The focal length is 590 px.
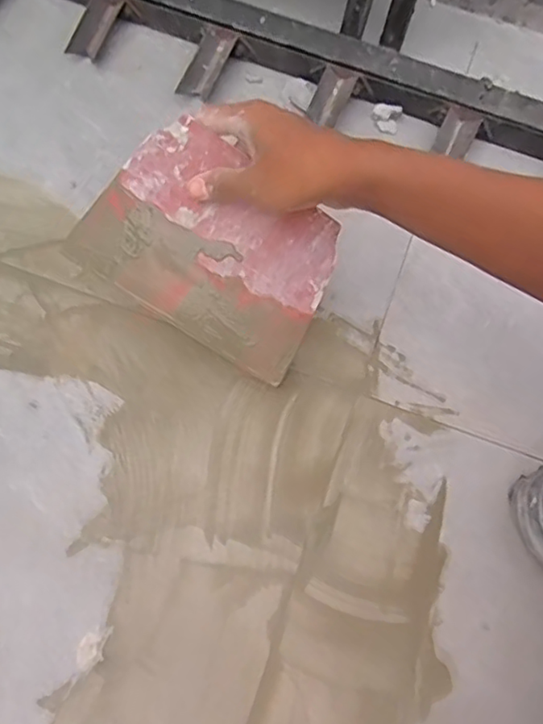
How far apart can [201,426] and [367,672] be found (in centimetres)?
24.2

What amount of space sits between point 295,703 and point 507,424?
0.310 metres

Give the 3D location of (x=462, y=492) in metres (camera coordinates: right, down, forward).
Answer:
(0.168, 0.115, 0.520)

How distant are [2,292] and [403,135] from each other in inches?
19.21

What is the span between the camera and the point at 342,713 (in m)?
0.428

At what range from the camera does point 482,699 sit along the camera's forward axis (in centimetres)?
44.2

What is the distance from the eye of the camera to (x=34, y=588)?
0.445 m

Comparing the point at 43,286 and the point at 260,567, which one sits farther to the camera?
the point at 43,286

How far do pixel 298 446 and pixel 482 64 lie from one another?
56.8cm

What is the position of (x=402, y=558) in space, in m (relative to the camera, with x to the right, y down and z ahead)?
(0.109, 0.164, 0.485)

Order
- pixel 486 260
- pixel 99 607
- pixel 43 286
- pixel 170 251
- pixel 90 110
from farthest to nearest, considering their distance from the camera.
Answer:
pixel 90 110
pixel 43 286
pixel 170 251
pixel 99 607
pixel 486 260

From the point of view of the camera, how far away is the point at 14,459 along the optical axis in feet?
1.613

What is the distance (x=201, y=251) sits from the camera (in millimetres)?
489

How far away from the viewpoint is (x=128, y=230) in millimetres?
485

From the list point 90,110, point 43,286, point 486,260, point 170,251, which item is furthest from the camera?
point 90,110

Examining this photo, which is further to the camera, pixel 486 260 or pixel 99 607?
pixel 99 607

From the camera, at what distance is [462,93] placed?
2.322 ft

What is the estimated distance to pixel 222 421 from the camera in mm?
526

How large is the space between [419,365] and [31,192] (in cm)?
43.6

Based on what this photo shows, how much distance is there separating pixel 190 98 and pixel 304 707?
63.4 cm

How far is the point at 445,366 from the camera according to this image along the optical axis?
1.891ft

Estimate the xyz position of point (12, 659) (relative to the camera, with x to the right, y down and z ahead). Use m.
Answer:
(-0.195, 0.225, 0.419)

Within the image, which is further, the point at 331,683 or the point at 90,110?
the point at 90,110
